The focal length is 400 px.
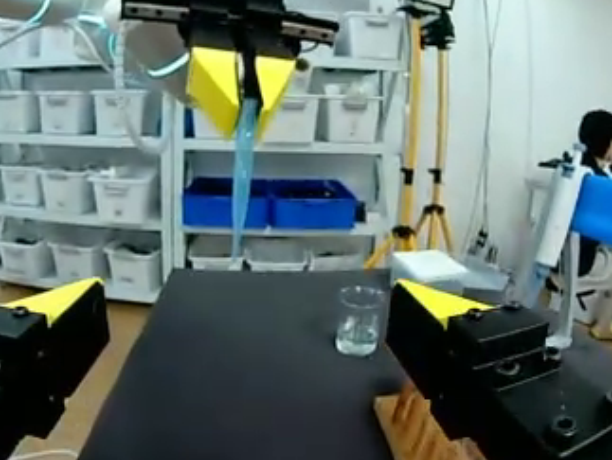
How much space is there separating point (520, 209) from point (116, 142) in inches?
107.74

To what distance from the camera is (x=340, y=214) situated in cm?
195.0

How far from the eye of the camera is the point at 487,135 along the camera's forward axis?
2526 millimetres

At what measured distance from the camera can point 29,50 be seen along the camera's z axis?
161.7cm

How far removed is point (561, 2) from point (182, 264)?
11.088ft

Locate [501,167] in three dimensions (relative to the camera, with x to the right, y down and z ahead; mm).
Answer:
(1410, -377, 2609)

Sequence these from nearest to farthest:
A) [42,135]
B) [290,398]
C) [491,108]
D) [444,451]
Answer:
1. [444,451]
2. [290,398]
3. [42,135]
4. [491,108]

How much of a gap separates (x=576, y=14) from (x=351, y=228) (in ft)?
8.846

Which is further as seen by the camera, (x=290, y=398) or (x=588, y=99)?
(x=588, y=99)

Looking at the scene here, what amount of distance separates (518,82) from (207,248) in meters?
2.409

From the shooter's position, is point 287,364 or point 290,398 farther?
point 287,364

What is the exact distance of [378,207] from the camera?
246.6cm

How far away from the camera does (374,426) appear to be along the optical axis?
40.3 centimetres

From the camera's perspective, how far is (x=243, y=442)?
372 millimetres

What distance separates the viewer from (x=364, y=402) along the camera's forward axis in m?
0.447

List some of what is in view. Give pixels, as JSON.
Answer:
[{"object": "tube", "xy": [243, 167]}]

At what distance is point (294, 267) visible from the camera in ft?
6.799

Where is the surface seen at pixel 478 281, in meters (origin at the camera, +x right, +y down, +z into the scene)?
(0.335, 0.112, 0.728)
